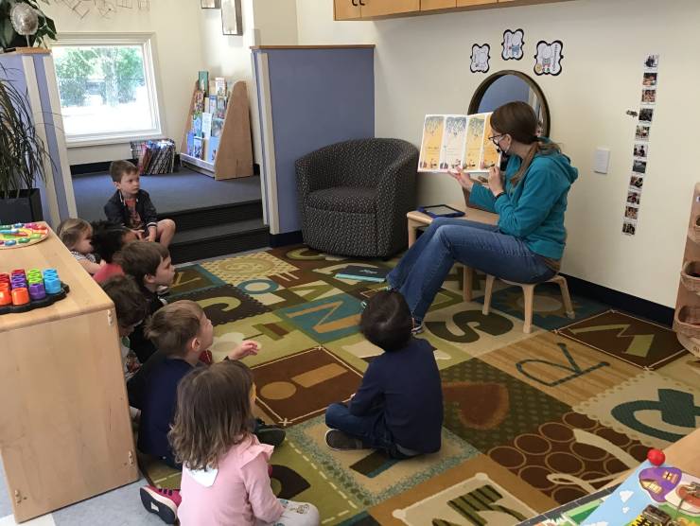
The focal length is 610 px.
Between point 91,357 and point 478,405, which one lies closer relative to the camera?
point 91,357

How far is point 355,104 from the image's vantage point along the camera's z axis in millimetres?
4699

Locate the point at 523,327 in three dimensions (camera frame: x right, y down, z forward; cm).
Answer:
(89, 33, 314)

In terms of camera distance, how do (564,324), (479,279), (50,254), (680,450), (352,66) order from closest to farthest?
(680,450) < (50,254) < (564,324) < (479,279) < (352,66)

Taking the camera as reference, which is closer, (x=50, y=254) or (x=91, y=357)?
(x=91, y=357)

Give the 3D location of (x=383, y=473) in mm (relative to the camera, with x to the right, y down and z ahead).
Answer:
(114, 713, 2082)

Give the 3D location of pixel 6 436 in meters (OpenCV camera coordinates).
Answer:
(-1.01, 0.51, 1.80)

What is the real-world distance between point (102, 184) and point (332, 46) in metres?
2.77

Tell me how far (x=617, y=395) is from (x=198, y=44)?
582cm

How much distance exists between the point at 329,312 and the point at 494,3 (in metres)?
1.84

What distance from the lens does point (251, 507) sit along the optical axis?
160 centimetres

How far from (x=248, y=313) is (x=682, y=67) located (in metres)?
2.49

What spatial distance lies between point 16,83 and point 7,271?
1919 millimetres

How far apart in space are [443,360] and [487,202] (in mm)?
944

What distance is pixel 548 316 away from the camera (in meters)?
3.29

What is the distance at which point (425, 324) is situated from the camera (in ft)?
10.6

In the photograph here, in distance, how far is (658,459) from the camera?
122 centimetres

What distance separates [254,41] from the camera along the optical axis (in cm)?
542

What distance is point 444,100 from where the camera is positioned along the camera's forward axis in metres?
4.17

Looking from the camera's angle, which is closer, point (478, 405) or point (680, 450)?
point (680, 450)

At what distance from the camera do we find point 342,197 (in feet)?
13.8

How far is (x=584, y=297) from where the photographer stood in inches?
139

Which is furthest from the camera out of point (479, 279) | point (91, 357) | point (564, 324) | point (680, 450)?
point (479, 279)
